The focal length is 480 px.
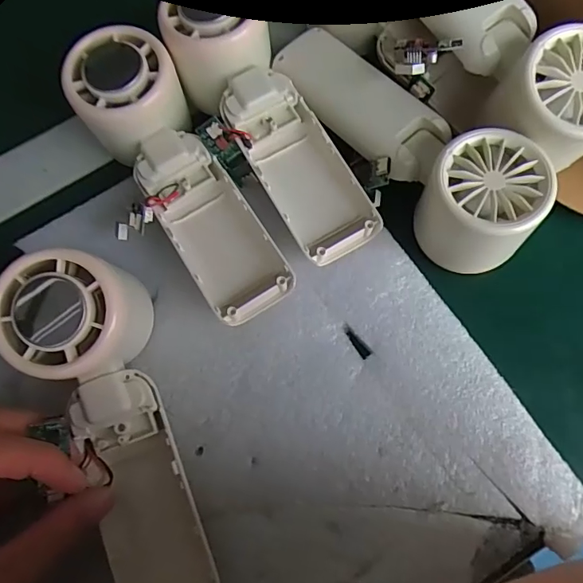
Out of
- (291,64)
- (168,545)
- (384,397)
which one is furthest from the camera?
(291,64)

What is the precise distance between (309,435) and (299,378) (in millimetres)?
28

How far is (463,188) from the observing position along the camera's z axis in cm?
22.2

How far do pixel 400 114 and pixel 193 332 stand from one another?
0.514ft

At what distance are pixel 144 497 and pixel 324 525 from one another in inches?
3.30

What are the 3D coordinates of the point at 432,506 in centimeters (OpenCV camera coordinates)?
(6.7, 10.2, 23.0)

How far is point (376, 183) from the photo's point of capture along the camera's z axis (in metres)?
0.253

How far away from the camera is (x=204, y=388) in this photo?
9.71 inches

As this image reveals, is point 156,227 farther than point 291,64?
No

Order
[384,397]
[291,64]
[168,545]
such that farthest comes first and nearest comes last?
[291,64] > [384,397] > [168,545]

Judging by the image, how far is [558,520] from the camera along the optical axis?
0.747 feet

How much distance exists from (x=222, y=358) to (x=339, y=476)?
0.268 ft

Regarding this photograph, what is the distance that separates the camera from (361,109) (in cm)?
25.8

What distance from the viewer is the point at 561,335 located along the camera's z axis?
0.251 m

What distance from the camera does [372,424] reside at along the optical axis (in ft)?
0.782

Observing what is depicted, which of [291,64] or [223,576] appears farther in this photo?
[291,64]

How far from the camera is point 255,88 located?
0.254 meters

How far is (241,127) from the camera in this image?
257 mm

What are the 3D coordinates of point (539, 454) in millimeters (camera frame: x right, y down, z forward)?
(120, 79, 234)

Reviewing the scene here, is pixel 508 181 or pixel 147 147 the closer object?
pixel 508 181

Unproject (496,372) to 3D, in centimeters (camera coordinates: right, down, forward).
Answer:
(10.3, 4.1, 24.3)

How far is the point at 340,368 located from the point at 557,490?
117 mm

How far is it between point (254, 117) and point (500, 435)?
204 millimetres
